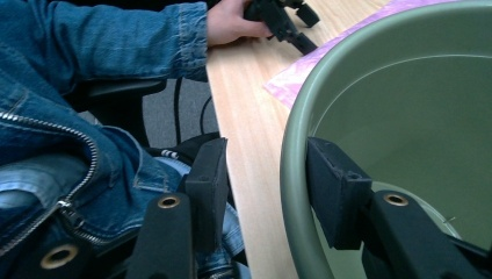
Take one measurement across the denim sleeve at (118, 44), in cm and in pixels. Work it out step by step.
Physical size ≈ 22.2 cm
Endpoints: (42, 44), (205, 44)
Size in the image = 205 - 42 = 163 px
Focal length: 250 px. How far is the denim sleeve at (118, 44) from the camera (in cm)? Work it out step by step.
Depth = focal length · physical size / size in the image = 250 · 22.2 / 163 = 34.0 cm
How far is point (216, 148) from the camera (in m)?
0.094
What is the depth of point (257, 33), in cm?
39.7
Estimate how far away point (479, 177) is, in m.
0.193
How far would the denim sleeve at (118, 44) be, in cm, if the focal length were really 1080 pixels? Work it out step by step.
Depth = focal length · physical size / size in the image = 1080 · 22.2 / 163 = 147.1 cm
